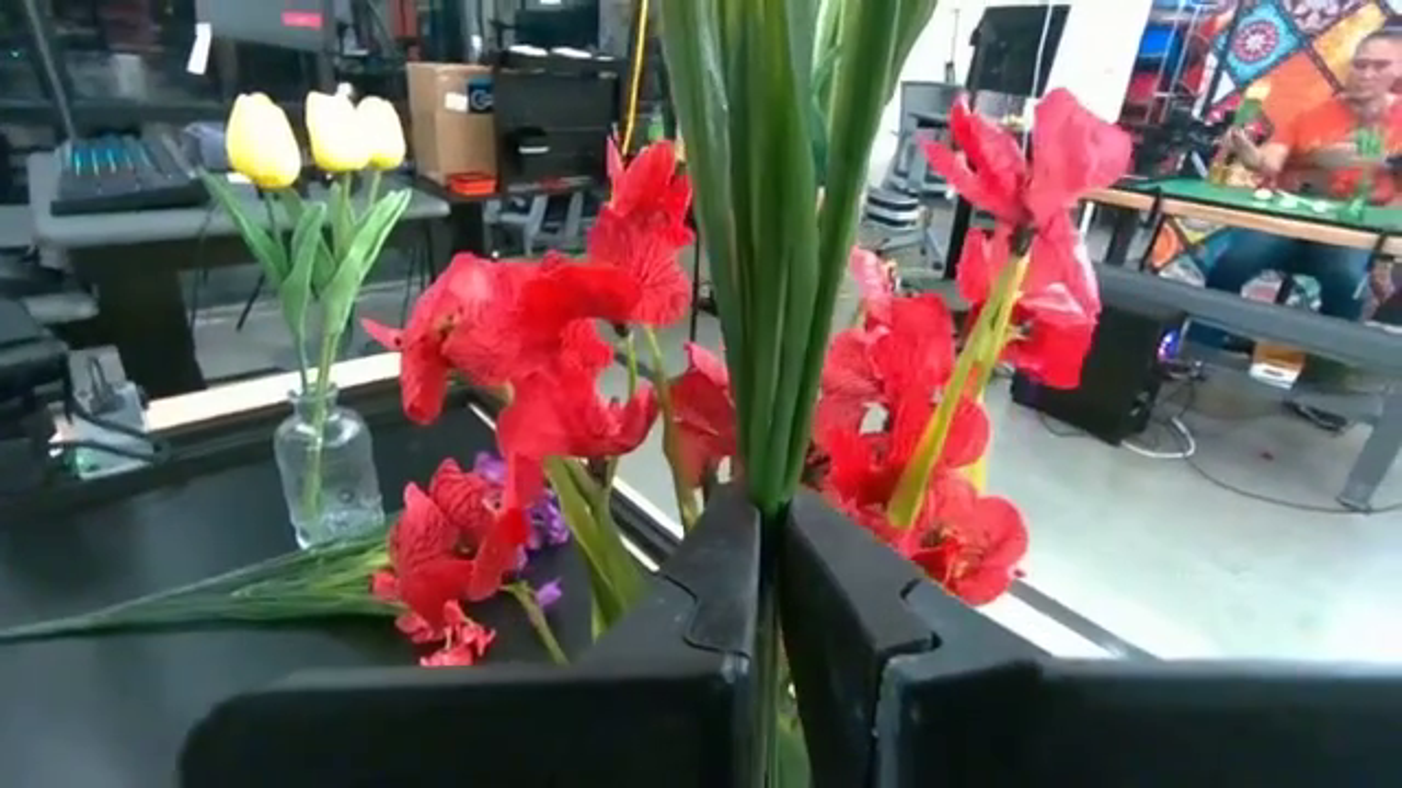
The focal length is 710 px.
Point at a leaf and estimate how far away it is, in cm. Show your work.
Pixel: (373, 233)
Edge pixels: (324, 327), (394, 193)
Size in the image = √((394 - 324)² + (327 - 193)²) = 151 px
True size ≈ 10.4 cm
Depth = focal length · true size / size in the image = 710 · 10.4 / 151 = 48.9 cm
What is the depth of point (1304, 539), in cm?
212.1
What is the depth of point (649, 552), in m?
0.554
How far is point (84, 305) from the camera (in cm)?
81.0
